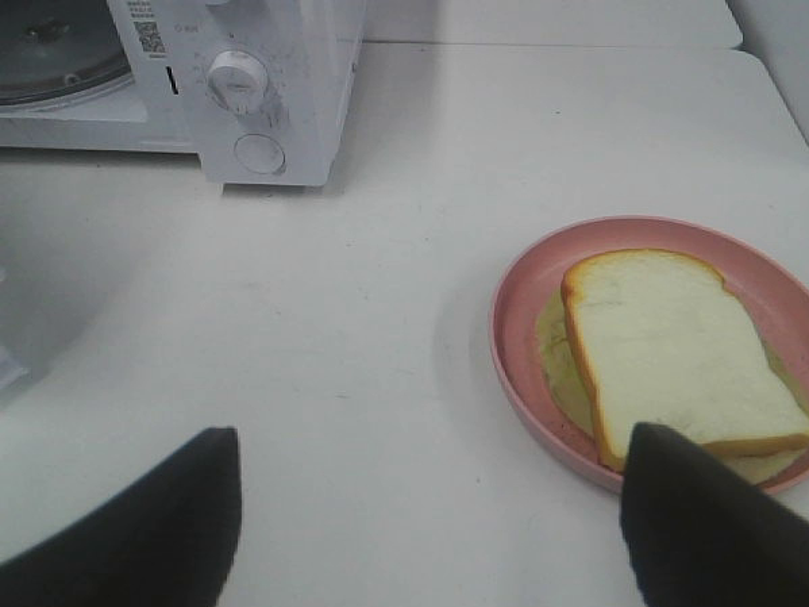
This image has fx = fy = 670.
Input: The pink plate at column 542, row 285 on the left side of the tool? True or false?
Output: false
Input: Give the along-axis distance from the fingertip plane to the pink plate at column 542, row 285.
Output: Estimated 328 millimeters.
